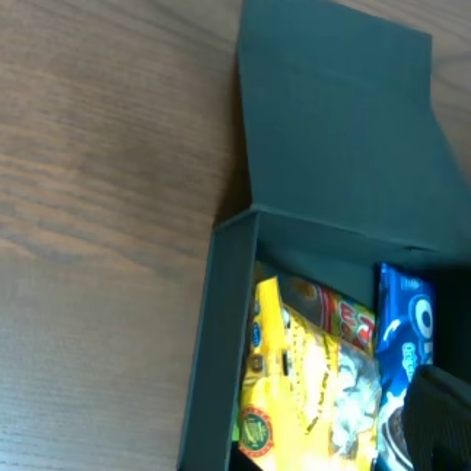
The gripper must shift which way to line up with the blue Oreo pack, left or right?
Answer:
right
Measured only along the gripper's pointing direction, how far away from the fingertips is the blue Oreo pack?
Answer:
22.3 cm
